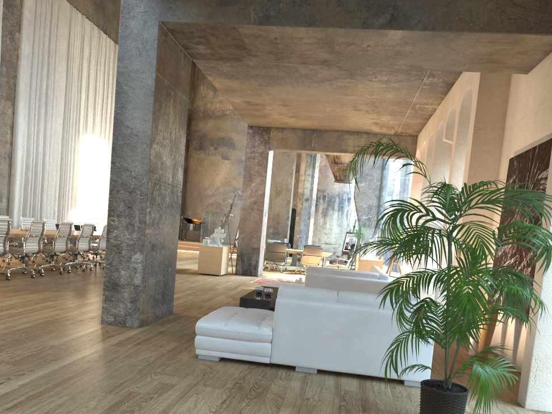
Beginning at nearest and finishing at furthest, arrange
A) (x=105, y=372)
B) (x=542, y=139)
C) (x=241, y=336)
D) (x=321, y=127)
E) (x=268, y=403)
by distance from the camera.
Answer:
1. (x=268, y=403)
2. (x=105, y=372)
3. (x=241, y=336)
4. (x=542, y=139)
5. (x=321, y=127)

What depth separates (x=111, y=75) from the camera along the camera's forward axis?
2239 cm

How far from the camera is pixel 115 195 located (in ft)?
18.1

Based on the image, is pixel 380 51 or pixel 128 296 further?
pixel 380 51

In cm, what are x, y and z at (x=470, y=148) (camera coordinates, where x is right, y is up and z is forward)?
(256, 76, 680)

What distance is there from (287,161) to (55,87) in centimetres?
874

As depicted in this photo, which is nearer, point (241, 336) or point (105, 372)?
point (105, 372)

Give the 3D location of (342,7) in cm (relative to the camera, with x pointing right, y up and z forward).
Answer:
(66, 195, 530)

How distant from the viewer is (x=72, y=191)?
19.5m

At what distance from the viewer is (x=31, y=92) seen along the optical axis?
16992 mm

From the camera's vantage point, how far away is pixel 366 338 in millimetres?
4123

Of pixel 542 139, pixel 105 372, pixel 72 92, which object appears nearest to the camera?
pixel 105 372

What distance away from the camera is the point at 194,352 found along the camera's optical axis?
4.56 meters

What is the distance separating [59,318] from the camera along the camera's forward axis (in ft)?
18.1

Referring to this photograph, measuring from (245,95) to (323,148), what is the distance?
127 inches

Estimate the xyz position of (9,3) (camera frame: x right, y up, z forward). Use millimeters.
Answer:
(-8073, 6099, 16119)

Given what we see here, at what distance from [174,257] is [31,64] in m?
13.6

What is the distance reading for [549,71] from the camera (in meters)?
5.39

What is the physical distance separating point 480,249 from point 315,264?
12.4 metres

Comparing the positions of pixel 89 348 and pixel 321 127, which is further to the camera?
pixel 321 127

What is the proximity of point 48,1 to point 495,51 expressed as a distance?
1662 centimetres

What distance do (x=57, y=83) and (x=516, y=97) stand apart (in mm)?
16390

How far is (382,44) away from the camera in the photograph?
5605 mm
